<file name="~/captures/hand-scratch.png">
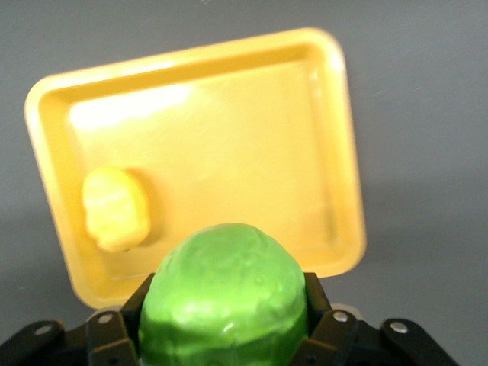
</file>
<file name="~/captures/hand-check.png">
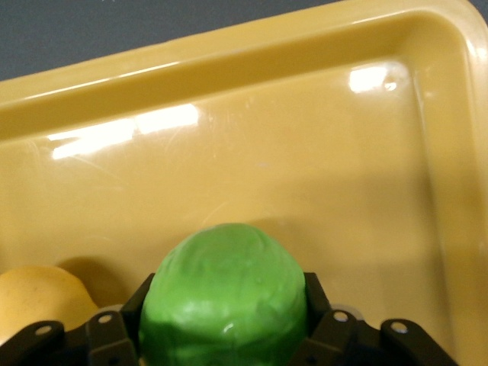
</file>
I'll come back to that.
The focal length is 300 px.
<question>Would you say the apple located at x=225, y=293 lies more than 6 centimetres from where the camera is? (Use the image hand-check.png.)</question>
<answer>Yes.</answer>
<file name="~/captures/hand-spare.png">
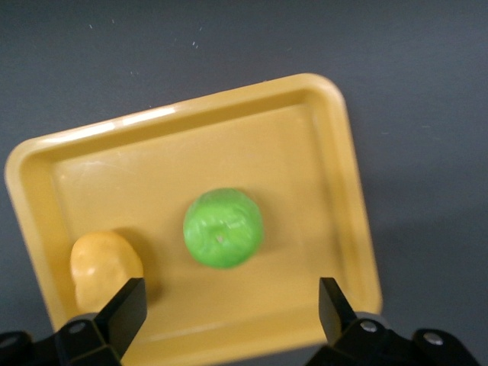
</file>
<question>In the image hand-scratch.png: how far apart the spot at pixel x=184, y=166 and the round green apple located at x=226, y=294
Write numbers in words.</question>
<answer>Twenty-four centimetres.</answer>
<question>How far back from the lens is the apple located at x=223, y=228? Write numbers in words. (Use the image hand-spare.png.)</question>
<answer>Twenty-three centimetres.</answer>
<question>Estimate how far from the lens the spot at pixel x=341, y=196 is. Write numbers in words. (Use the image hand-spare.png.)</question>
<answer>Twenty-nine centimetres.</answer>
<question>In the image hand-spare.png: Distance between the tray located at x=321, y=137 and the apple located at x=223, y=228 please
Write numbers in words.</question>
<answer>Fourteen centimetres.</answer>
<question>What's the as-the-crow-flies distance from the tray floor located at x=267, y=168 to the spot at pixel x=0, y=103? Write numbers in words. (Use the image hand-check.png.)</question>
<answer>Fifteen centimetres.</answer>
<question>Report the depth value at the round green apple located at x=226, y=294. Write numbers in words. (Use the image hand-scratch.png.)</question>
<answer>Eleven centimetres.</answer>
